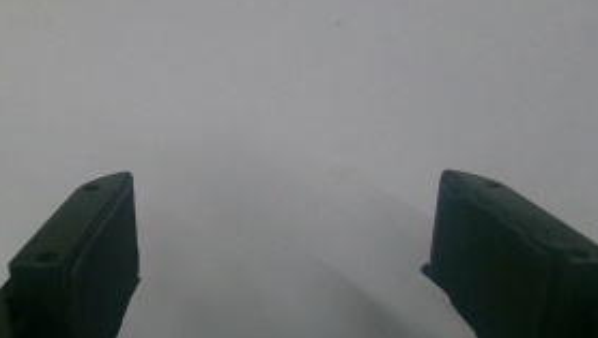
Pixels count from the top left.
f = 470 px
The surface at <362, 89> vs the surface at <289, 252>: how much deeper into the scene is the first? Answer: 0.037 meters farther.
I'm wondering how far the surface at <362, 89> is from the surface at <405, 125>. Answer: roughly 0.020 meters
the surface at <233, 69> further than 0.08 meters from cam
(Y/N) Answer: Y
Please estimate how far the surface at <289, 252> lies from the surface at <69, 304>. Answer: Somewhere around 0.072 meters.
